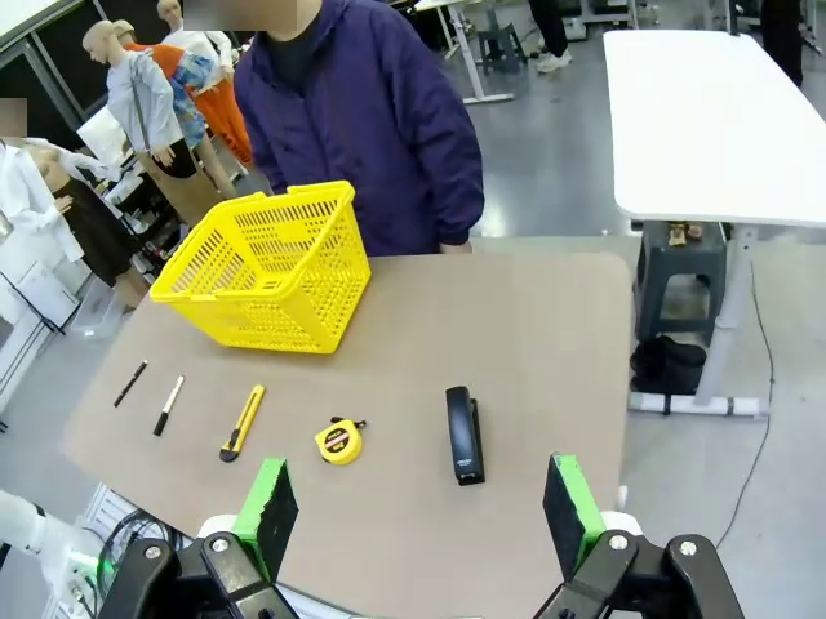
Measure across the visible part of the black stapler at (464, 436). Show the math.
Real size: about 12.1 cm
Endpoints: (459, 386), (470, 483)
Apparent size = sqrt((470 - 459)^2 + (483 - 386)^2) = 98 px
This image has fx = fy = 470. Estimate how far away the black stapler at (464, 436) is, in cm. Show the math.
Distance = focal length * real size / apparent size = 470 * 12.1 / 98 = 58.0 cm
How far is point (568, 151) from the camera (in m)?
2.543
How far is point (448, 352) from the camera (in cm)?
69.3
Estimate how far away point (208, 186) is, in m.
2.131
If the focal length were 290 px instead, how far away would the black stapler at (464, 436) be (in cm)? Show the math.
Distance = focal length * real size / apparent size = 290 * 12.1 / 98 = 35.8 cm
